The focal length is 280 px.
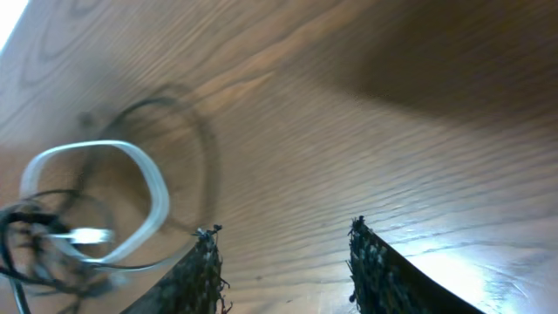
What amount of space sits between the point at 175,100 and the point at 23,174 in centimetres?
41.5

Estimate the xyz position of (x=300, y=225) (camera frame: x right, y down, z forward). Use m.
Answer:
(0.019, 0.057, 0.231)

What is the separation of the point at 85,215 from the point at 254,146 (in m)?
0.31

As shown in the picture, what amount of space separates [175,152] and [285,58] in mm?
154

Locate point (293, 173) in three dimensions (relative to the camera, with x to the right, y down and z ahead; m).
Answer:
(0.014, 0.014, 0.231)

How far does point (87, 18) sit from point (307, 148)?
0.36 meters

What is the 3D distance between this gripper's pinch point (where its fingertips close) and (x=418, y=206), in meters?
0.13

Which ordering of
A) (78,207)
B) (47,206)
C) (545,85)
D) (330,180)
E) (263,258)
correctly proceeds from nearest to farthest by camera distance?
(545,85) → (330,180) → (263,258) → (78,207) → (47,206)

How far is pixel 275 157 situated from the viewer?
23.9cm

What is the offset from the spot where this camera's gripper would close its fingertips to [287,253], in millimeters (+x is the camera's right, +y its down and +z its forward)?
(9, 47, 144)

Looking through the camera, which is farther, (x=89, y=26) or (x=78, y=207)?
(x=78, y=207)

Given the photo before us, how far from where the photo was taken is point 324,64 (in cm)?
21.3

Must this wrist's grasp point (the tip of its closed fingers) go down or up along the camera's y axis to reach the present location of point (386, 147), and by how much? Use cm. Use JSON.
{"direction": "up", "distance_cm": 4.0}

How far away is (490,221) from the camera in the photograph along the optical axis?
167 millimetres

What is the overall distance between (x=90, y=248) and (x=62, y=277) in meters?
0.10

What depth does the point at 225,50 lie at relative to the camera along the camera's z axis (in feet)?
0.85

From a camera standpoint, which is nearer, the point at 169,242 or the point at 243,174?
the point at 243,174

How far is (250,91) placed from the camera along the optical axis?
0.25 metres

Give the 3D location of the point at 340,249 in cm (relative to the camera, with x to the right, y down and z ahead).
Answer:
(4.9, 7.1, 21.4)

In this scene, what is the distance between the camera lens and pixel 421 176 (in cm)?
18.4

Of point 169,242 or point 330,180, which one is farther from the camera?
point 169,242

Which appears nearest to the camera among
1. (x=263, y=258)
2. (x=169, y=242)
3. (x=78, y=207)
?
(x=263, y=258)

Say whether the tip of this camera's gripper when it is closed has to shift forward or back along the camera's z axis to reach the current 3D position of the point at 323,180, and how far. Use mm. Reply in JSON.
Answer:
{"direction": "forward", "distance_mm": 124}

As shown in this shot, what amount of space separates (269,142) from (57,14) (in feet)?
1.34

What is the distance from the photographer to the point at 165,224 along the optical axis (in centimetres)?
31.5

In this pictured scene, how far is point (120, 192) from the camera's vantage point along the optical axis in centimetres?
35.4

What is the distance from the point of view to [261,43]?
0.789ft
